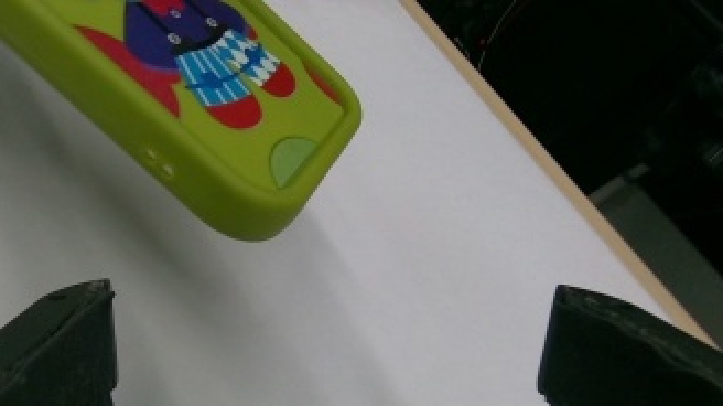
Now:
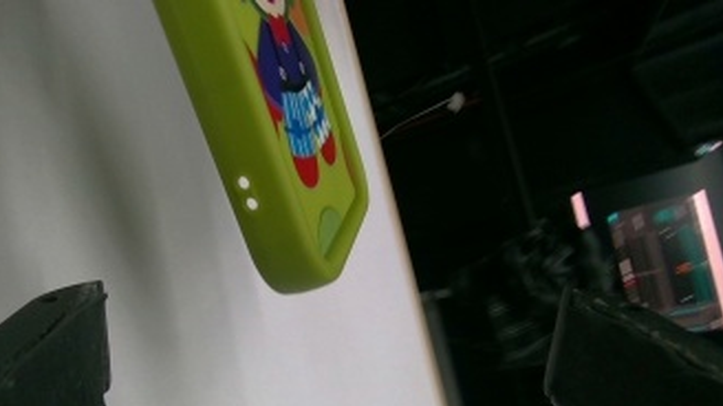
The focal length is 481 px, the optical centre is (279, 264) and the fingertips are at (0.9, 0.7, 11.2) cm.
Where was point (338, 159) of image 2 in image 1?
[301, 87]
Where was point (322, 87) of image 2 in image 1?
[257, 27]
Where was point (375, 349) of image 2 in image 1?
[523, 260]
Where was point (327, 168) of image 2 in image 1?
[278, 101]
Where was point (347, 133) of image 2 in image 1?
[310, 57]
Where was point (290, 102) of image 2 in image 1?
[194, 60]
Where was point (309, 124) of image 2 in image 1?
[235, 70]
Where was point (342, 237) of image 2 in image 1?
[315, 160]
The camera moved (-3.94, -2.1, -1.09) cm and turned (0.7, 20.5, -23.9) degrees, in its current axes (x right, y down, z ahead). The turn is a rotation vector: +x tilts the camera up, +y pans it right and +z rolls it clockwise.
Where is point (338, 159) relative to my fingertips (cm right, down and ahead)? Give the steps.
In image 1: (301, 87)
Lens distortion: small
With the camera's turn undone = (301, 87) rotated by (-0.7, -20.5, 23.9) degrees = (202, 78)
Parallax in x = 202 − 338 = -136 px
Pixels from centre = 202 − 279 = -77 px
Depth = (focal length × move right − pixels from centre × move ahead) / parallax = (481 × (-3.94) − (-77) × (-1.09)) / (-136) = (-1895.14 − 83.93) / (-136) = -1979.07 / (-136) = 14.6 cm
Right of the camera = (x − centre x) × depth / focal length = (338 − 279) × 14.6 / 481 = 1.8 cm
Down from the camera = (y − centre y) × depth / focal length = (159 − 264) × 14.6 / 481 = -3.2 cm
From the fingertips = (right, down, depth) − fingertips = (1.8, -3.2, 14.6) − (0.9, 0.7, 11.2) = (0.9, -3.9, 3.4) cm
Between the fingers? no
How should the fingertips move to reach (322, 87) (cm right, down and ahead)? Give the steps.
In image 1: (257, 27)
Lens distortion: small
With the camera's turn undone = (257, 27) rotated by (-0.7, -20.5, 23.9) degrees = (186, -1)
Parallax in x = 186 − 322 = -136 px
Pixels from centre = 186 − 279 = -93 px
Depth = (focal length × move right − pixels from centre × move ahead) / parallax = (481 × (-3.94) − (-93) × (-1.09)) / (-136) = (-1895.14 − 101.37) / (-136) = -1996.51 / (-136) = 14.7 cm
Right of the camera = (x − centre x) × depth / focal length = (322 − 279) × 14.7 / 481 = 1.3 cm
Down from the camera = (y − centre y) × depth / focal length = (87 − 264) × 14.7 / 481 = -5.4 cm
From the fingertips = (right, down, depth) − fingertips = (1.3, -5.4, 14.7) − (0.9, 0.7, 11.2) = (0.4, -6.1, 3.5) cm
Between the fingers? no
